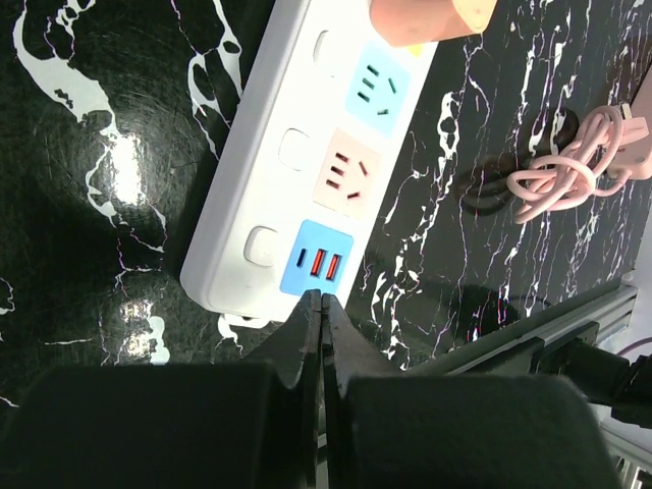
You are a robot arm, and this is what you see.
Can you tell how far the point at <552, 347> is from the camera? 487 mm
Is the point at <98, 307> less than 100 mm out from the lens? Write 1 for yes and 0 for no. 0
I'd like the distance from the camera to the point at <542, 364>. 475 mm
What depth does the camera see the point at <330, 208> at? 180 mm
Does the point at <555, 160> sit beyond the 210 mm mark from the camera? Write 1 for yes and 0 for no. 1
How far is the point at <555, 160> located from the point at <98, 307>? 337 mm
Is the point at <413, 35> less than 100 mm from the camera? Write 1 for yes and 0 for no. 0
The point at <295, 217> is how far from the camera? 169 mm
